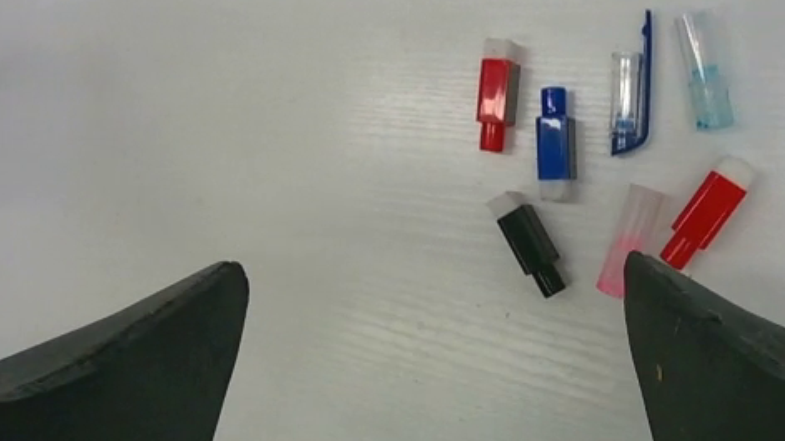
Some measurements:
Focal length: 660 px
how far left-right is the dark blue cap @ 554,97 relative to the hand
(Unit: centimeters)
4.0 centimeters to the right

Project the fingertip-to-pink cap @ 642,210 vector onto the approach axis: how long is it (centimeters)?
About 5.6 centimeters

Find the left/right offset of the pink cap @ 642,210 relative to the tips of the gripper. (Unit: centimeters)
6.9 centimeters to the right

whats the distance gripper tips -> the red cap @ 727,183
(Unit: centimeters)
About 11.0 centimeters

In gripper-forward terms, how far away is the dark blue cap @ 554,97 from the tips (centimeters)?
About 9.1 centimeters

